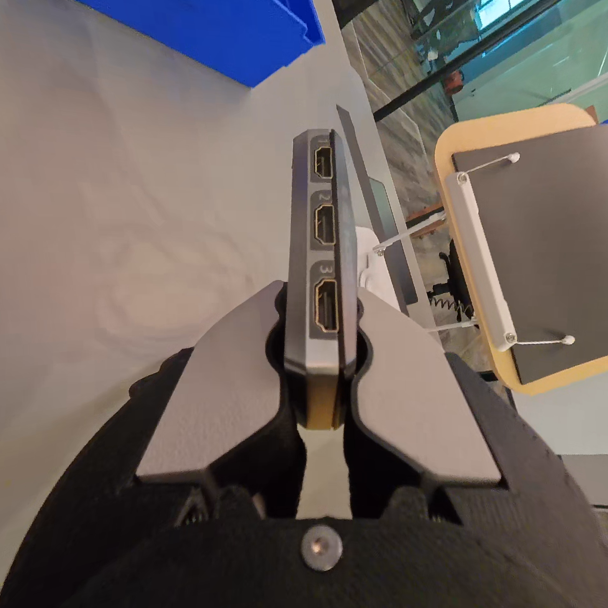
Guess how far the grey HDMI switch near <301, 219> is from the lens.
10.2 cm
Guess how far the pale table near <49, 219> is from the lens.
21.9 cm
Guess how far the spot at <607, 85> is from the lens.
384.4 cm
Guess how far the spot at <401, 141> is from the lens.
347.8 cm
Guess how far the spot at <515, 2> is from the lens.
460.7 cm
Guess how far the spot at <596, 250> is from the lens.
41.2 cm
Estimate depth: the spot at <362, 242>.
54.1 cm
